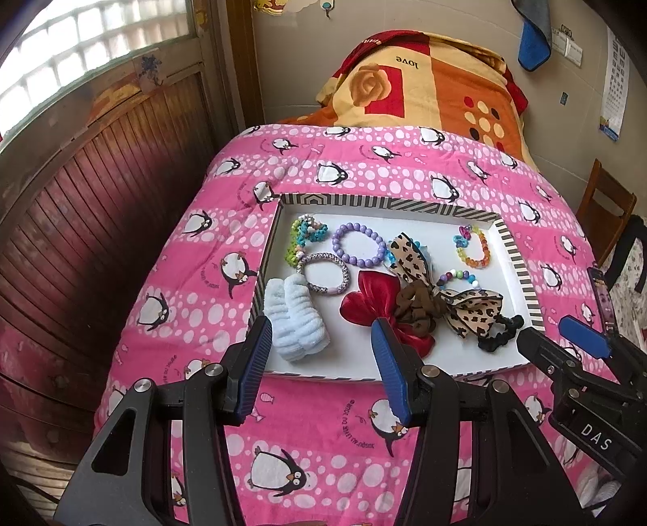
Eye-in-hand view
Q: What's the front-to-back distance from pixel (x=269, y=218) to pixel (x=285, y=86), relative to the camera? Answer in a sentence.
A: From the viewpoint, pixel (x=285, y=86) is farther than pixel (x=269, y=218) by approximately 29.4 centimeters.
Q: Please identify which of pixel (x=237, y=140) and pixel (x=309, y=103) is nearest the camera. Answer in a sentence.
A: For pixel (x=237, y=140) versus pixel (x=309, y=103), closer to the camera is pixel (x=237, y=140).
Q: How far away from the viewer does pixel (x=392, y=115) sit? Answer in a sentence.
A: Measured from the camera, pixel (x=392, y=115) is 44.3 centimeters away.
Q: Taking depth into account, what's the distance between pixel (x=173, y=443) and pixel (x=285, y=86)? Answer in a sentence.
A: The distance of pixel (x=173, y=443) from pixel (x=285, y=86) is about 87.9 centimeters.
